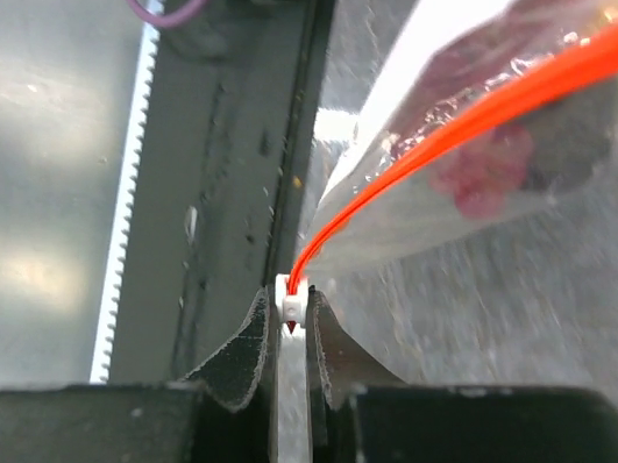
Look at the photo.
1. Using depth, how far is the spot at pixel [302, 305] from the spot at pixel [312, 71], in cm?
26.1 cm or so.
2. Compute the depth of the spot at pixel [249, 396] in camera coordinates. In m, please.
The camera is 0.067 m from the spot at pixel [249, 396].
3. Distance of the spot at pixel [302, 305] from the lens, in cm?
About 12.8 cm.
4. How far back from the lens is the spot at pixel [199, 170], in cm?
35.1 cm or so.
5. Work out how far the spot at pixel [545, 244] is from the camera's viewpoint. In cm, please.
Maybe 32.3 cm.
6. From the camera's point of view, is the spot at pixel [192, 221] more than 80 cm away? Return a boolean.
False
